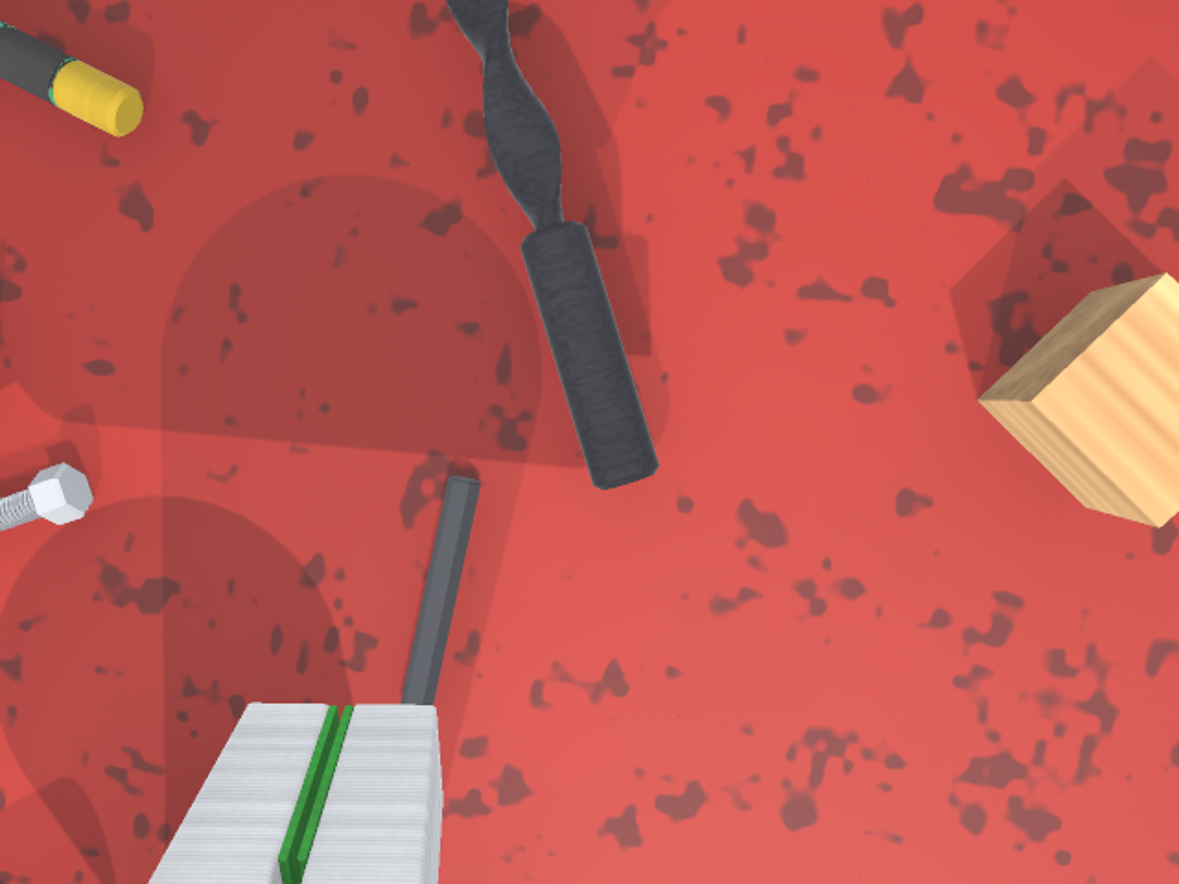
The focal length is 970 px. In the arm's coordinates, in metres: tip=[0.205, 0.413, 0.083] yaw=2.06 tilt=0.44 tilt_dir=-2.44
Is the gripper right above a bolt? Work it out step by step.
Bolt: pixel (48, 498)
Going straight down, the gripper lands at: (470, 622)
Error right in the picture ~ -0.076 m
Error up in the picture ~ 0.023 m
Picture right, in the arm's axes = (cos(yaw), sin(yaw)) = (cos(2.06), sin(2.06)) = (-0.470, 0.883)
Picture up, in the arm's axes = (-sin(yaw), cos(yaw)) = (-0.883, -0.470)
Move = error right * picture right + error up * picture up = -0.076 * (-0.470, 0.883) + 0.023 * (-0.883, -0.470) = (0.015, -0.078) m
Goal = tip + move = (0.205, 0.413) + (0.015, -0.078) = (0.220, 0.335) m
Length of the move = sqrt(0.015**2 + (-0.078)**2) = 0.079 m
Lined up (within 0.02 m)? 0.079 >= 0.02, so no
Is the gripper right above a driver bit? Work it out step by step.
Driver bit: pixel (441, 592)
Going straight down, the gripper lands at: (470, 622)
Error right in the picture ~ -0.004 m
Error up in the picture ~ 0.007 m
Picture right, in the arm's axes = (cos(yaw), sin(yaw)) = (cos(2.06), sin(2.06)) = (-0.470, 0.883)
Picture up, in the arm's axes = (-sin(yaw), cos(yaw)) = (-0.883, -0.470)
Move = error right * picture right + error up * picture up = -0.004 * (-0.470, 0.883) + 0.007 * (-0.883, -0.470) = (-0.004, -0.007) m
Goal = tip + move = (0.205, 0.413) + (-0.004, -0.007) = (0.201, 0.406) m
Length of the move = sqrt((-0.004)**2 + (-0.007)**2) = 0.008 m
Lined up (within 0.02 m)? 0.008 < 0.02, so yes
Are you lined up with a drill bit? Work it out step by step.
Drill bit: pixel (559, 260)
Going straight down, the gripper lands at: (470, 622)
Error right in the picture ~ 0.017 m
Error up in the picture ~ 0.066 m
Picture right, in the arm's axes = (cos(yaw), sin(yaw)) = (cos(2.06), sin(2.06)) = (-0.470, 0.883)
Picture up, in the arm's axes = (-sin(yaw), cos(yaw)) = (-0.883, -0.470)
Move = error right * picture right + error up * picture up = 0.017 * (-0.470, 0.883) + 0.066 * (-0.883, -0.470) = (-0.066, -0.016) m
Goal = tip + move = (0.205, 0.413) + (-0.066, -0.016) = (0.139, 0.397) m
Length of the move = sqrt((-0.066)**2 + (-0.016)**2) = 0.068 m
Lined up (within 0.02 m)? 0.068 >= 0.02, so no
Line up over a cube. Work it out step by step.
Cube: pixel (1104, 400)
Going straight down, the gripper lands at: (470, 622)
Error right in the picture ~ 0.100 m
Error up in the picture ~ 0.043 m
Picture right, in the arm's axes = (cos(yaw), sin(yaw)) = (cos(2.06), sin(2.06)) = (-0.470, 0.883)
Picture up, in the arm's axes = (-sin(yaw), cos(yaw)) = (-0.883, -0.470)
Move = error right * picture right + error up * picture up = 0.100 * (-0.470, 0.883) + 0.043 * (-0.883, -0.470) = (-0.085, 0.068) m
Goal = tip + move = (0.205, 0.413) + (-0.085, 0.068) = (0.120, 0.481) m
Length of the move = sqrt((-0.085)**2 + 0.068**2) = 0.109 m
Lined up before moving (within 0.02 m)? 0.109 >= 0.02, so no
